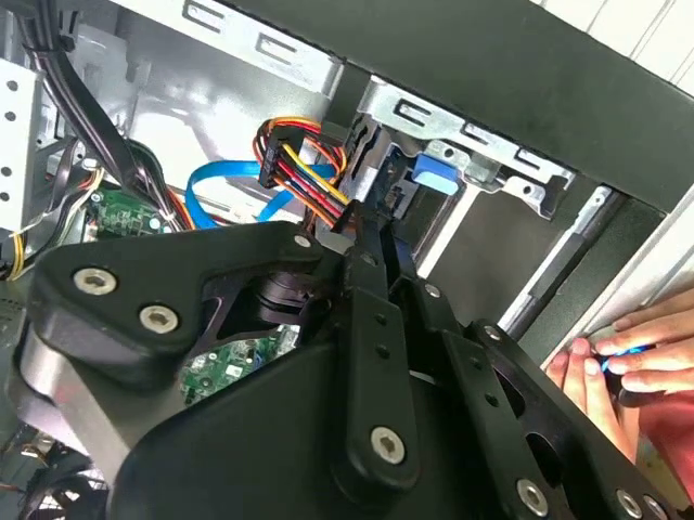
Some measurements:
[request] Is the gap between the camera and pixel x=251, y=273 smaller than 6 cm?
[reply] No
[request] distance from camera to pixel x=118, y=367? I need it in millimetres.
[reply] 65
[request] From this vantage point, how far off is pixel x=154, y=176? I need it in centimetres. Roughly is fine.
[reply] 24
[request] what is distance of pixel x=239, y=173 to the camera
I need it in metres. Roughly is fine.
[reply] 0.19
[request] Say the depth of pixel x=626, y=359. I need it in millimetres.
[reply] 379
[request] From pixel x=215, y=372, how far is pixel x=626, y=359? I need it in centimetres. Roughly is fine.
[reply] 37
